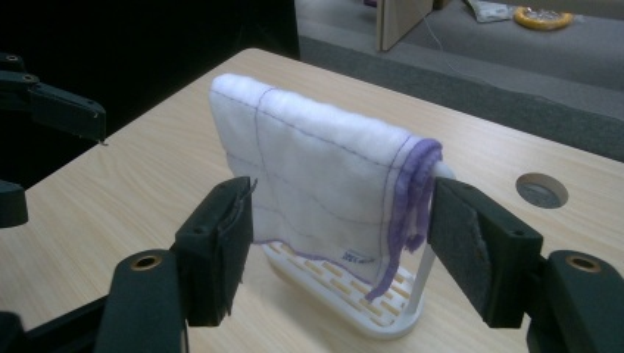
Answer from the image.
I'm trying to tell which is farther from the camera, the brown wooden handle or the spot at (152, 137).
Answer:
Not in frame.
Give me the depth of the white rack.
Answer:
268mm.
